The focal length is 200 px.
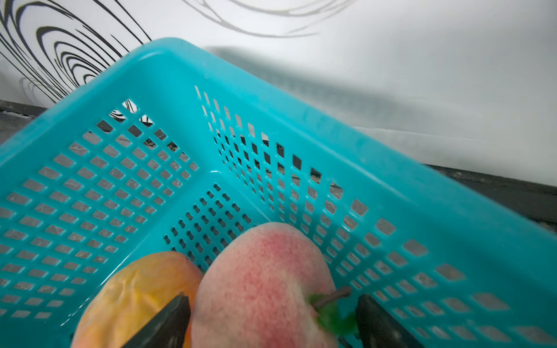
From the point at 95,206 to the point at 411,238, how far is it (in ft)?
0.66

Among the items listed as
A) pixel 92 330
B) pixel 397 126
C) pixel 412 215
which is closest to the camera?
pixel 412 215

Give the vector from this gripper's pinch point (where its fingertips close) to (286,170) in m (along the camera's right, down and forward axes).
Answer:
(0.007, -0.052, 0.009)

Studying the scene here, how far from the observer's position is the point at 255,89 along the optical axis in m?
0.09

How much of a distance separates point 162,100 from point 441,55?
0.20m

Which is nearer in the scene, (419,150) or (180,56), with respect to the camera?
(180,56)

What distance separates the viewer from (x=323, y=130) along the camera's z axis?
7.5cm

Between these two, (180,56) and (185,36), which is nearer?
(180,56)

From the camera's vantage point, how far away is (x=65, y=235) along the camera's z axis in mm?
143

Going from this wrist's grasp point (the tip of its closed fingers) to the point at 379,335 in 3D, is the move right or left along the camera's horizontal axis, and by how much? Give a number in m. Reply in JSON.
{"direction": "right", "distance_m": 0.040}

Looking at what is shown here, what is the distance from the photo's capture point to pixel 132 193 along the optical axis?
0.530 feet

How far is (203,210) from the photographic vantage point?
187 millimetres

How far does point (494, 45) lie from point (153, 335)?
0.22m

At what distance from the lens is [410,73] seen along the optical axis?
14.1 cm

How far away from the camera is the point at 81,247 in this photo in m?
0.15

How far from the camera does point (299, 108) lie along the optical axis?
8.2 cm

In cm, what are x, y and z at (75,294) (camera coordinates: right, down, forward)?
(-16.6, 9.5, 16.3)

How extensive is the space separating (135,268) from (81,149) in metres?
0.09

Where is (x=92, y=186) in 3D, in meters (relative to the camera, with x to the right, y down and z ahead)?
(-0.132, 0.009, 0.142)

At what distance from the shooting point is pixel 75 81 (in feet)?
0.94

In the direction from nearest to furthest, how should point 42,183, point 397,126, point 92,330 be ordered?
point 92,330
point 42,183
point 397,126

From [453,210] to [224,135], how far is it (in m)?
0.12

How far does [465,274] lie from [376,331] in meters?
0.04

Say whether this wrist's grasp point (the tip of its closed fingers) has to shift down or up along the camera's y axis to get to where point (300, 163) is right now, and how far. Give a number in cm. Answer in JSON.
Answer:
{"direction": "up", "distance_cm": 5.5}

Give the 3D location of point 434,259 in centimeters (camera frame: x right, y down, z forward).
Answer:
(5.4, 2.7, 6.5)

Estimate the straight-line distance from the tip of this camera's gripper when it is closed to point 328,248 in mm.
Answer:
42

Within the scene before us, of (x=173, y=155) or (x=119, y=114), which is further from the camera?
(x=173, y=155)
